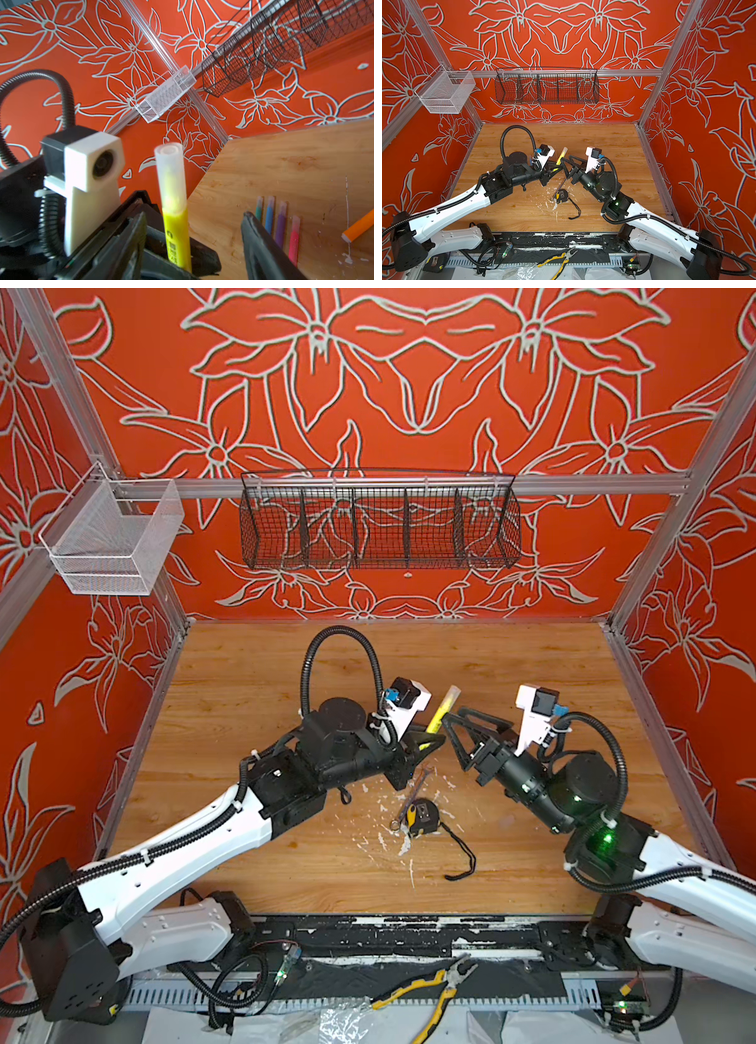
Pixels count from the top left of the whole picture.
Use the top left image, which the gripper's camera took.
The left/right displacement of the orange pen near (370, 219) relative to the tool tip is 0.313 metres to the right.
Relative to the jaws, the side-to-side position of the yellow pen near (177, 234) is 0.009 metres to the left.
For the fingertips to be even with the orange pen near (370, 219), the arm must advance 0.131 metres.
The yellow pen near (177, 234) sits 0.102 metres from the camera.
